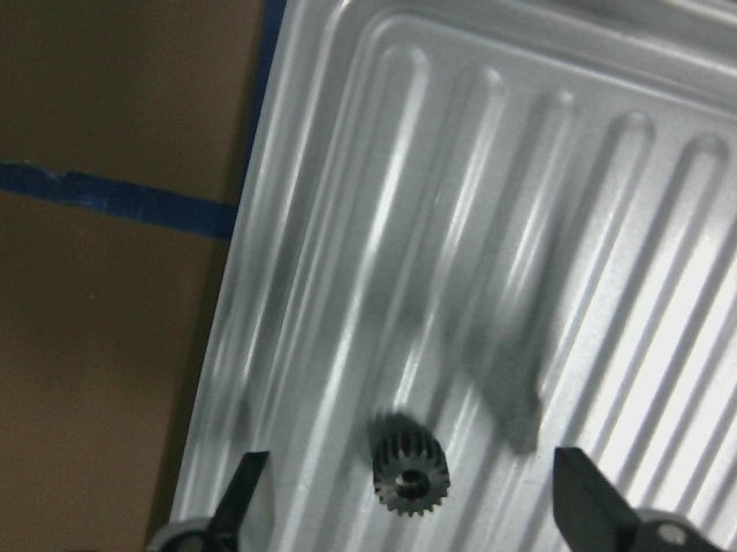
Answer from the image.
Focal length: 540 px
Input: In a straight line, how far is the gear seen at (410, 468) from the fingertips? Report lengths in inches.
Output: 0.5 inches
